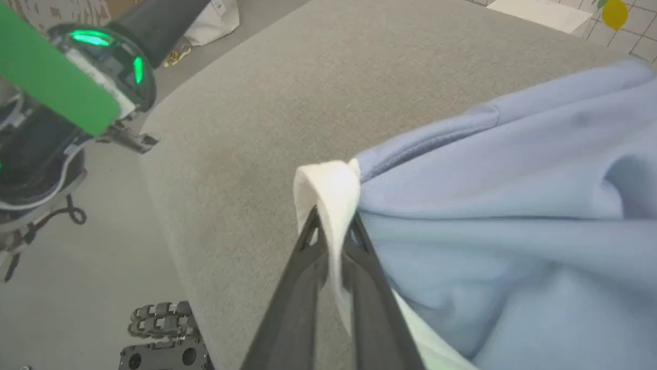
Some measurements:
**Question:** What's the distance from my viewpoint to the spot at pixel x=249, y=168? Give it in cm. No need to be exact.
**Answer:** 25 centimetres

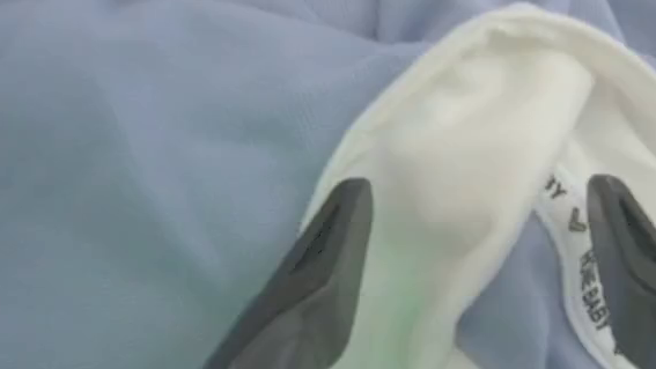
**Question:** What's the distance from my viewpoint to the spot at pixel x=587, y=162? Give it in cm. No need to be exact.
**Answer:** 12 centimetres

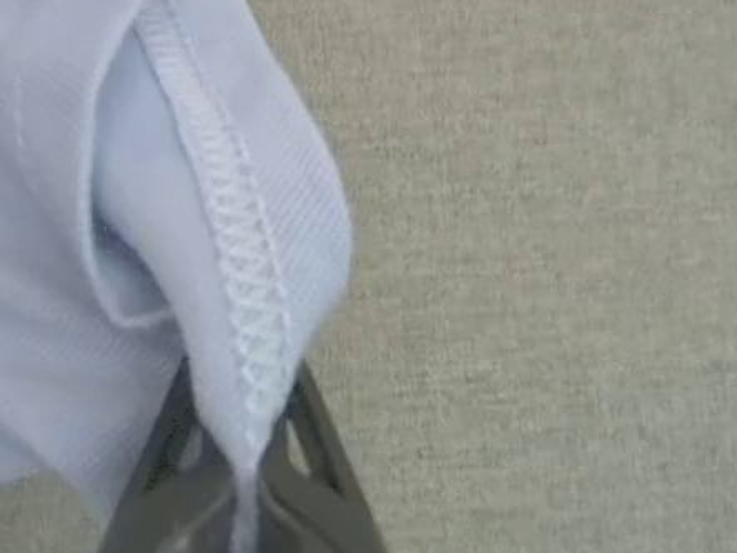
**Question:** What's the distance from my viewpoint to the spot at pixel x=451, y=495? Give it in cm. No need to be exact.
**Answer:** 18 centimetres

